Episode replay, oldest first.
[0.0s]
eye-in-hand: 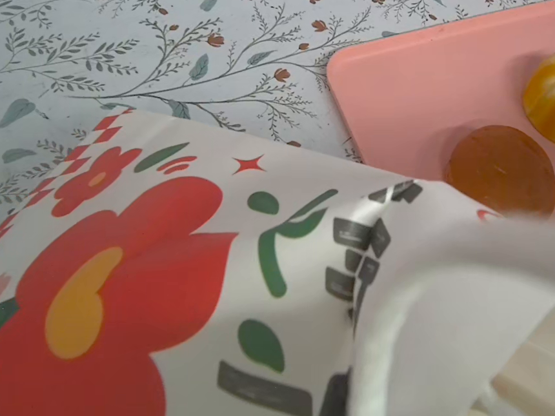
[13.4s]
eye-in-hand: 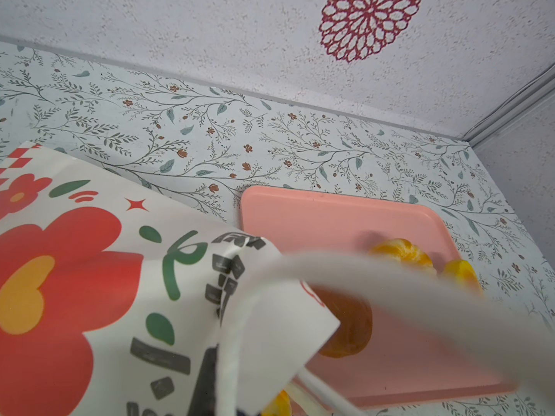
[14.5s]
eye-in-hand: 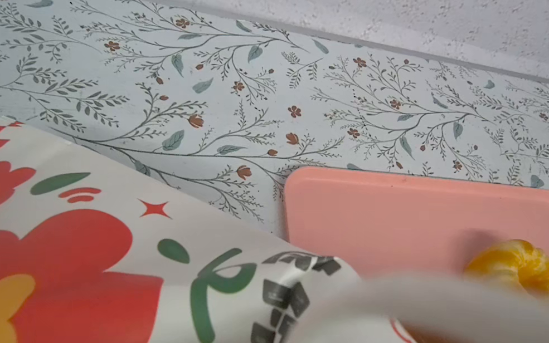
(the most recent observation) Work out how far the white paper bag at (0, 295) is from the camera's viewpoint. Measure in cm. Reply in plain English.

Somewhere near 15.3 cm.

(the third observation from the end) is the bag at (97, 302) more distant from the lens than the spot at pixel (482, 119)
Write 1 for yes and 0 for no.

0

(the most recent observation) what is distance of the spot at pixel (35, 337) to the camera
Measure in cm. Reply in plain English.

The spot at pixel (35, 337) sits about 13.4 cm away.

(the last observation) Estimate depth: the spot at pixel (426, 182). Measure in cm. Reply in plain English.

It's 42.8 cm away.

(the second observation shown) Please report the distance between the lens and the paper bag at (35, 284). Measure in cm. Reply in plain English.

Around 12.3 cm.

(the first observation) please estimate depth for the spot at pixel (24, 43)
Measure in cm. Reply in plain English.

I'd say 42.7 cm.

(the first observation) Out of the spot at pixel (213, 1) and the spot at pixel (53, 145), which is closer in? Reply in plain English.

The closer one is the spot at pixel (53, 145).

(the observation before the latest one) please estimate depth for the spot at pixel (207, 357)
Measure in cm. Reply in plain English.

The camera is 7.7 cm from the spot at pixel (207, 357).

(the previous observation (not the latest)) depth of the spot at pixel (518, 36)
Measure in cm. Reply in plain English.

It's about 61.6 cm away.

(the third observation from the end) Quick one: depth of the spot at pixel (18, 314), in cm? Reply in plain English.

Roughly 16.7 cm from the viewpoint.

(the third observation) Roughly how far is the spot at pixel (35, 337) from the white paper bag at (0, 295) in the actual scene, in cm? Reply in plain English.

Around 3.3 cm, point to point.

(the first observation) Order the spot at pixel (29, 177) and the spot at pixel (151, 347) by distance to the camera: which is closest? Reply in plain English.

Going with the spot at pixel (151, 347).

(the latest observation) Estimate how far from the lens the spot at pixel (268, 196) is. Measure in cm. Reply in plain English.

Around 37.5 cm.

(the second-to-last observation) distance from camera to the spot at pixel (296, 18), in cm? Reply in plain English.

Its depth is about 48.7 cm.

